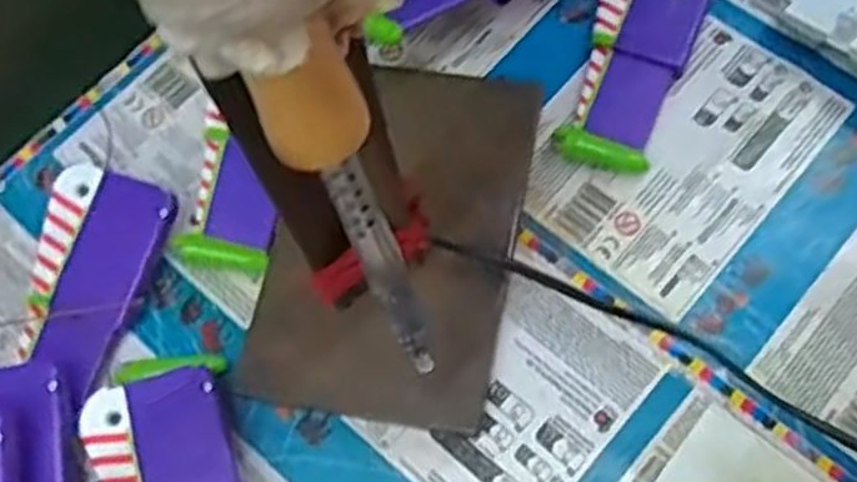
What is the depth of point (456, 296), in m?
0.38
